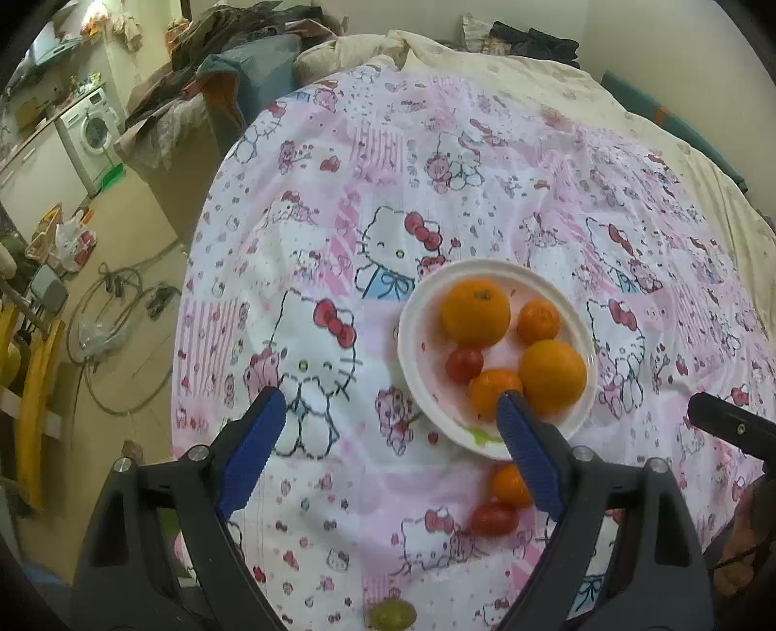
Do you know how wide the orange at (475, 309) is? 6.0 cm
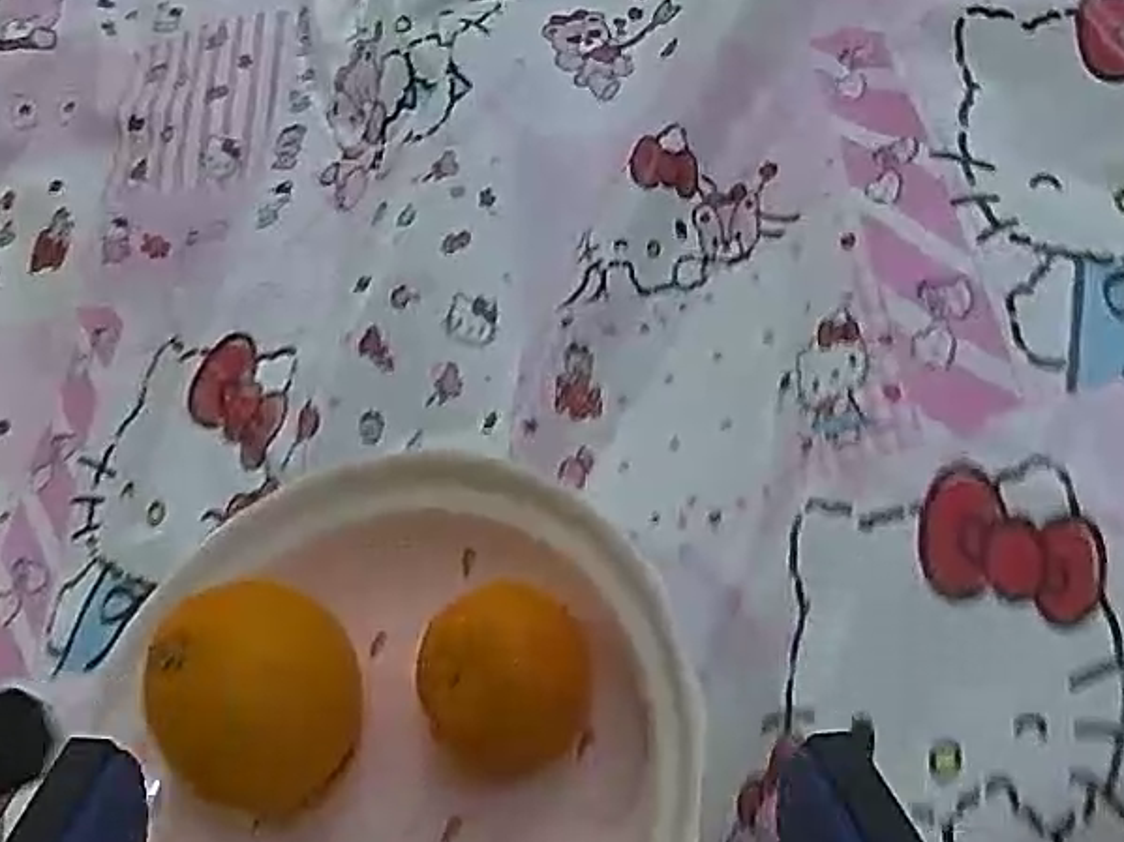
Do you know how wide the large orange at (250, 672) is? 5.8 cm
